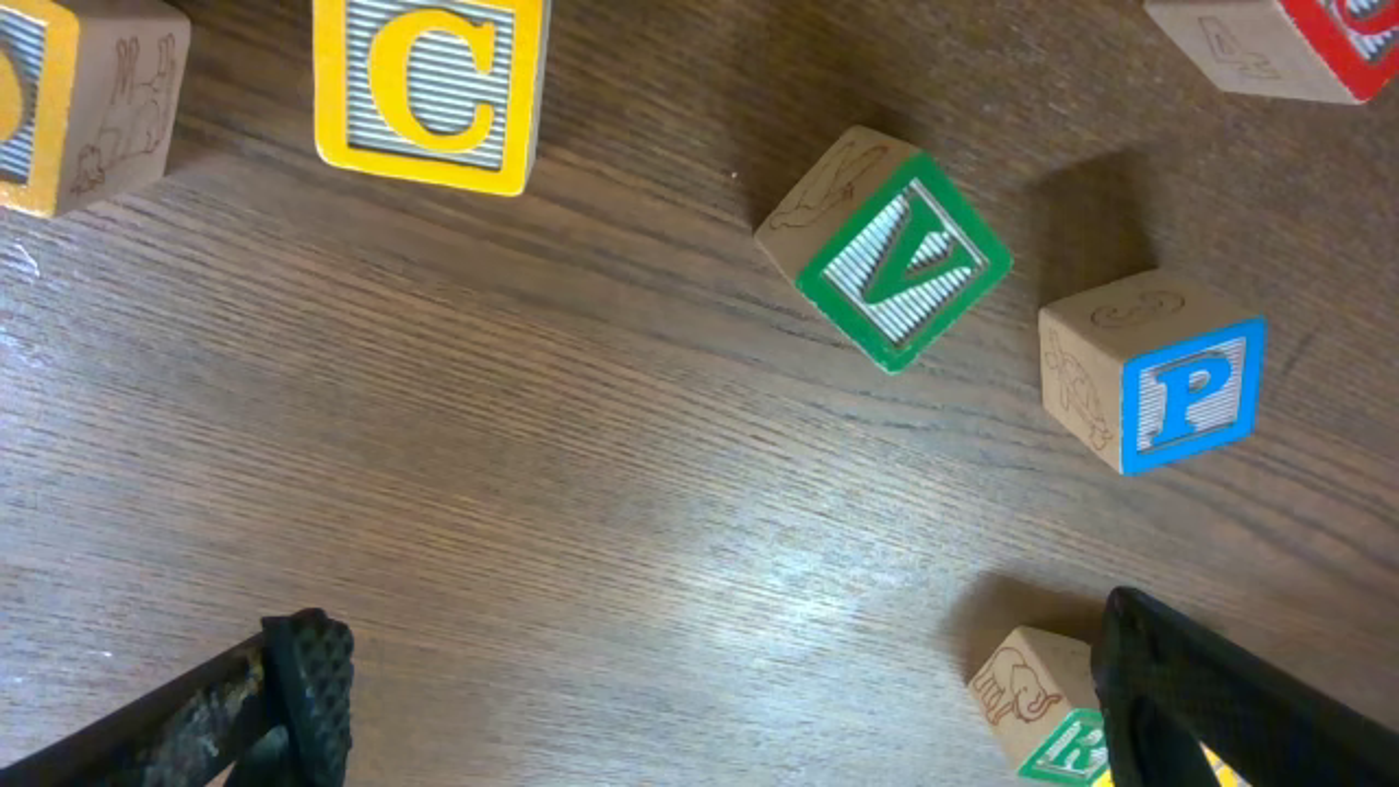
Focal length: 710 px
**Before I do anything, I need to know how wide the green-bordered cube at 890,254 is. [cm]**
4.0 cm

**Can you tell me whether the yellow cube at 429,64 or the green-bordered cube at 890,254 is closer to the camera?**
the yellow cube

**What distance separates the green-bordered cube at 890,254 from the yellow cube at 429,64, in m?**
0.078 m

